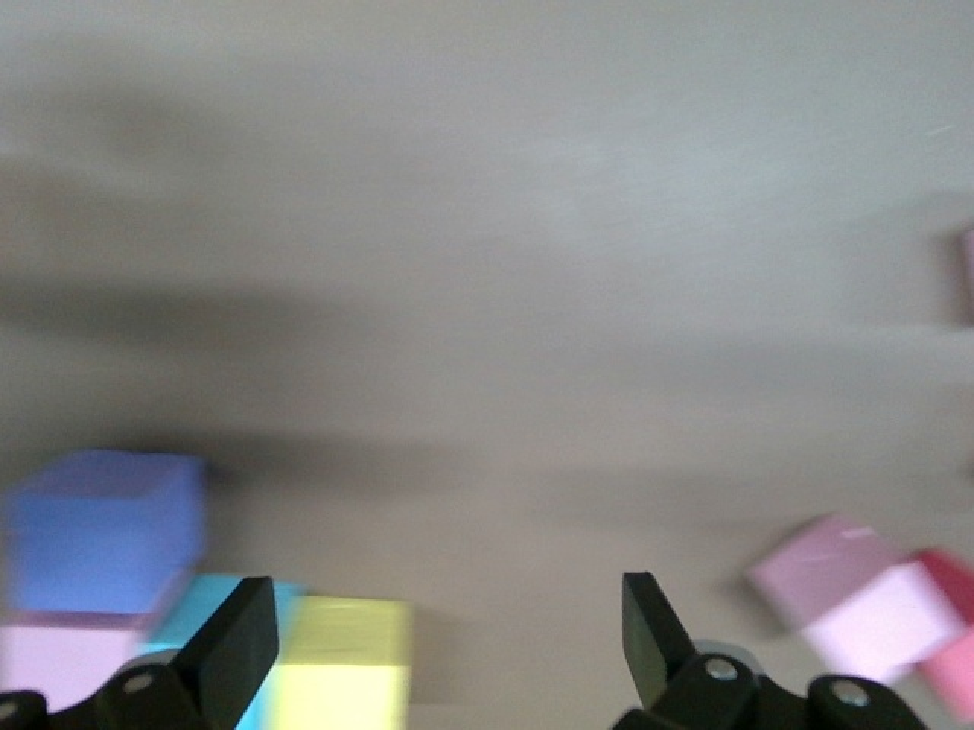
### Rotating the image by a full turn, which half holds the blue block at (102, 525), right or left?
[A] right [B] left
B

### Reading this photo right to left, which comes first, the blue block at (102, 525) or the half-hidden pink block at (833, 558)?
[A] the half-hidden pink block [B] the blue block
A

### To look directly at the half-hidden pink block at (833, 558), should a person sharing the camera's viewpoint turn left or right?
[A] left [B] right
B

